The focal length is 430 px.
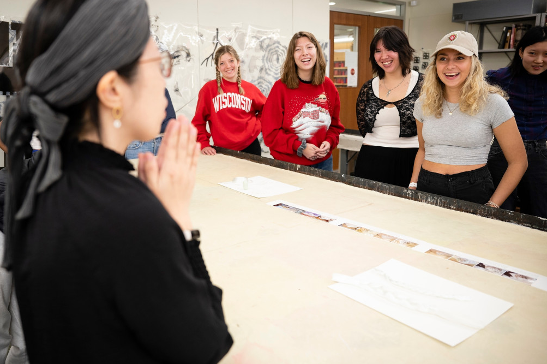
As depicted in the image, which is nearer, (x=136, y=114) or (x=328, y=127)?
(x=136, y=114)

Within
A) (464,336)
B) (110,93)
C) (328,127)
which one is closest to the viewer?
(110,93)

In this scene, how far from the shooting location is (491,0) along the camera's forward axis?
549cm

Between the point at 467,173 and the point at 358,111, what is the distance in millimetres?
905

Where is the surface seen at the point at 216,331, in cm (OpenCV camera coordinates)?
(-8, 21, 61)

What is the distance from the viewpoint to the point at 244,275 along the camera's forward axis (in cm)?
116

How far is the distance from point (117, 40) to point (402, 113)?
78.7 inches

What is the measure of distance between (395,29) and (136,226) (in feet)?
7.44

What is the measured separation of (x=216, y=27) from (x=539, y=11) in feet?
13.4

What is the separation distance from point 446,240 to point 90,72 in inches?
45.7

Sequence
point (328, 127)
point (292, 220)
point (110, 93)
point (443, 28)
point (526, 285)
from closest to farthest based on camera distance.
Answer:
point (110, 93), point (526, 285), point (292, 220), point (328, 127), point (443, 28)

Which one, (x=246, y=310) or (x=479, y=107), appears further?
(x=479, y=107)

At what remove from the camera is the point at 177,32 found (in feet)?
13.7

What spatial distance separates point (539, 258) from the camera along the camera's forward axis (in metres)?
1.21

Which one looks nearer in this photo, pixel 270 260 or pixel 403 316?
pixel 403 316

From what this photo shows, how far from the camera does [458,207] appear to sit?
1642 millimetres

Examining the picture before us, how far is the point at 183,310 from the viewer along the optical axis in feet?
1.88

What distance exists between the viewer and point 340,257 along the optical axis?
1.25 m

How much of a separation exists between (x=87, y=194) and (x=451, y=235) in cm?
118

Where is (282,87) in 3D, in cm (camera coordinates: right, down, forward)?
(6, -59, 268)

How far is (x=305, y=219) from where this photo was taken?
1589 millimetres

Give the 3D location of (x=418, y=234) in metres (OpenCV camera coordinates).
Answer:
(0.48, 0.17, 1.41)

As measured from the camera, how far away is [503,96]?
1.96 metres
